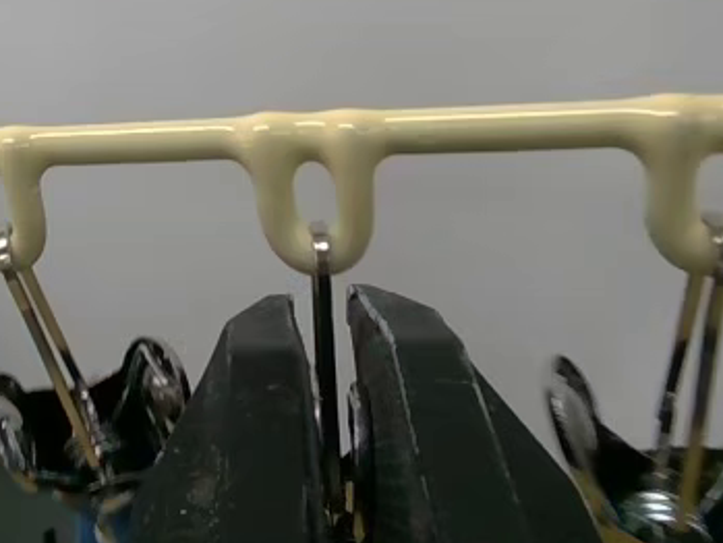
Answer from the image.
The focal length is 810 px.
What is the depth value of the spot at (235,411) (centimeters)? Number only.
7.2
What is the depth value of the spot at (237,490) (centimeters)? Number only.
6.3
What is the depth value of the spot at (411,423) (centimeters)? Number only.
7.2
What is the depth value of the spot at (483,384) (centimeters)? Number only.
7.9
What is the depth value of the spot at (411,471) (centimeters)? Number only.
6.9
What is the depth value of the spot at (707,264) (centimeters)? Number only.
12.4
